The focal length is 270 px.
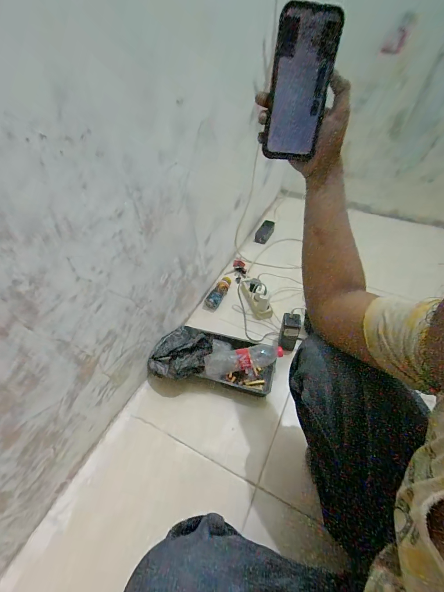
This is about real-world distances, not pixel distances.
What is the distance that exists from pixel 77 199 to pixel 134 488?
658 millimetres

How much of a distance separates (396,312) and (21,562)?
86.2cm

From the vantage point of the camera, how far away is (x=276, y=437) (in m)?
0.698

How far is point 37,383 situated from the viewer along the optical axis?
1.583 ft

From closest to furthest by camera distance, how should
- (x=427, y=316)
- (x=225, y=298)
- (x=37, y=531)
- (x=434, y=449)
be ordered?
(x=434, y=449)
(x=427, y=316)
(x=37, y=531)
(x=225, y=298)

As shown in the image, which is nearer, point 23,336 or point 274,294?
point 23,336

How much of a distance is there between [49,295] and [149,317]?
1.061ft

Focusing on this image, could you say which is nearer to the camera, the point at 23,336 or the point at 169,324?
the point at 23,336

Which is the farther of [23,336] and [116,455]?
[116,455]

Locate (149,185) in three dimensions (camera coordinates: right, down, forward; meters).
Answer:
(-0.167, -0.253, 0.614)

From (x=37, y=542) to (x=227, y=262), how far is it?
1.015 m

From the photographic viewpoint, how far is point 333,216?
1.378 ft

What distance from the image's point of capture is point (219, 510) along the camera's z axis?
61.5cm

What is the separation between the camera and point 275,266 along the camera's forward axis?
1.199 metres

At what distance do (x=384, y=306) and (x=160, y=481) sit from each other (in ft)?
2.131

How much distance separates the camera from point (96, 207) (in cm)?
47.0

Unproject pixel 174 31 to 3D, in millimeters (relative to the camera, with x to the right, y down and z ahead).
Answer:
(-89, -496, 503)

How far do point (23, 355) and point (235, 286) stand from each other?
2.485 ft

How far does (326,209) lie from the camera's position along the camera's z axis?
42.2 cm

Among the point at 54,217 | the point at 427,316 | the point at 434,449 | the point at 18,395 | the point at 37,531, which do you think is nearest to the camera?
the point at 434,449

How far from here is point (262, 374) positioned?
79.9 centimetres

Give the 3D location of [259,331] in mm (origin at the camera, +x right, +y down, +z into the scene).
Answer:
(133, 124, 946)

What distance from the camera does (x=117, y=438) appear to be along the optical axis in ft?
2.315
